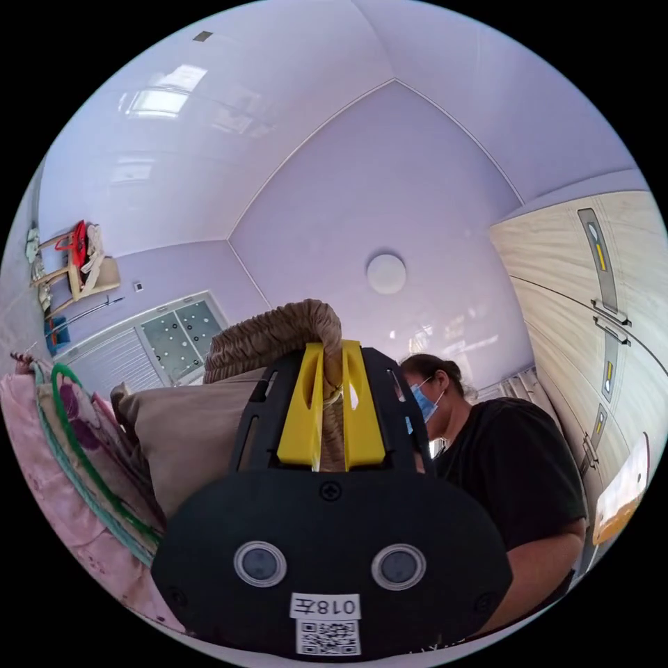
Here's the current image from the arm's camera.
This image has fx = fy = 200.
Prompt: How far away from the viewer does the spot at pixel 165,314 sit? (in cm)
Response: 157.6

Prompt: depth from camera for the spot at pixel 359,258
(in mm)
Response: 1904

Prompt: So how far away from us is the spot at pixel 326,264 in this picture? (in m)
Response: 1.996

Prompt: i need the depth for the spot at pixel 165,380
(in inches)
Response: 54.5

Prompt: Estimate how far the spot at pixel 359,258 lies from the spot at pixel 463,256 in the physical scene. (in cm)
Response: 101.0

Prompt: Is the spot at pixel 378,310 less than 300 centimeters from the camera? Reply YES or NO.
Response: YES

